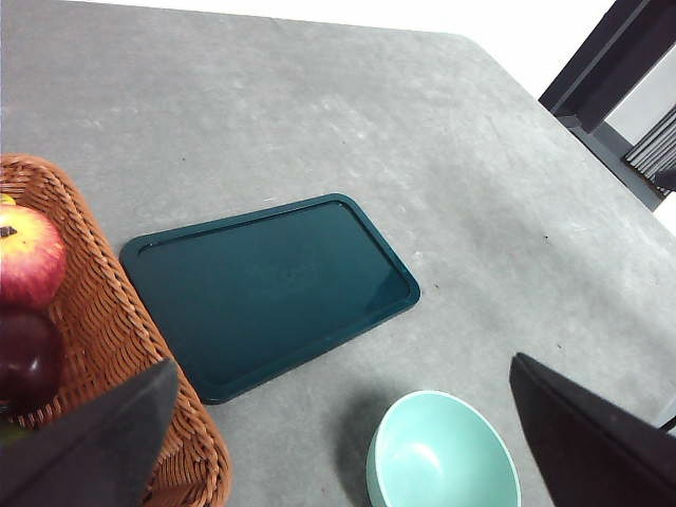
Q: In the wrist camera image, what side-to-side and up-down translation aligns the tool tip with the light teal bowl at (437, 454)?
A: right: 3.0 inches and down: 9.2 inches
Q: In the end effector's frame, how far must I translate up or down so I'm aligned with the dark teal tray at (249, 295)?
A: down: 4.6 inches
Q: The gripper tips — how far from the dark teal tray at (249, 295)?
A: 12.9 inches
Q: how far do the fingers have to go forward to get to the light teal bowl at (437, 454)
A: 8.7 inches
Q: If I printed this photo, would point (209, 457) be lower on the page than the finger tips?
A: yes
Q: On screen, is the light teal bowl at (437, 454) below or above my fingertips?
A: below
